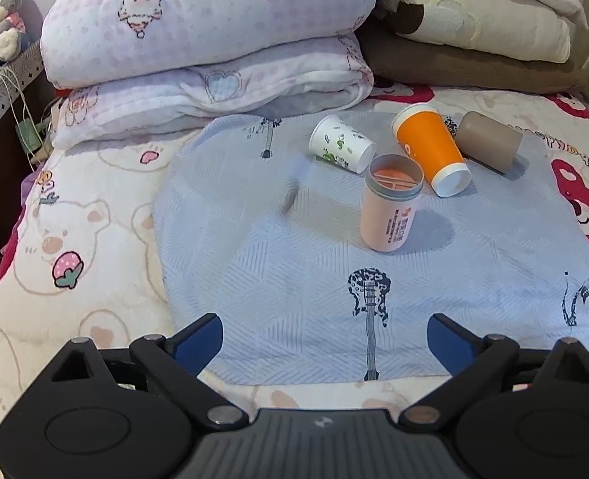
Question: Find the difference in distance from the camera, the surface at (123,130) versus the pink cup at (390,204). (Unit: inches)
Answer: 9.4 in

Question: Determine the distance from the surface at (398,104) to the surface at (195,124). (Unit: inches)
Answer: 16.0 in

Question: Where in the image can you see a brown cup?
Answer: (489,148)

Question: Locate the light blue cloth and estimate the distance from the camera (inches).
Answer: (317,285), 15.3 in

